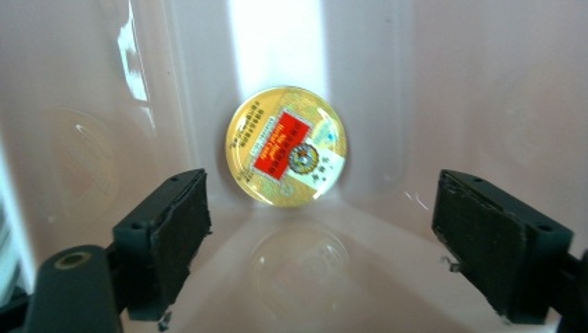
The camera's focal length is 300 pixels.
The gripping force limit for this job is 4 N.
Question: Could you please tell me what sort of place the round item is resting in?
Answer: A smooth, pale plastic container

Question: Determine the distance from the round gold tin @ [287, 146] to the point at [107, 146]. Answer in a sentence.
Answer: I get 11.7 centimetres.

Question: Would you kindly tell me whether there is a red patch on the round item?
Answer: Yes, there is a red patch on it.

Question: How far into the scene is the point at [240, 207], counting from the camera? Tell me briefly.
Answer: 20.1 centimetres or so.

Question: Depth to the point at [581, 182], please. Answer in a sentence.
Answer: It's about 21.8 centimetres away.

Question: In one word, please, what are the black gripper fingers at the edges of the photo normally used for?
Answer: Grasping

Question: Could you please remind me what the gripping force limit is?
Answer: 4 N

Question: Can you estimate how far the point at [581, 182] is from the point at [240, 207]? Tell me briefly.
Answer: Best guess: 24.6 centimetres.

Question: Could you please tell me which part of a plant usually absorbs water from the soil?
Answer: The roots

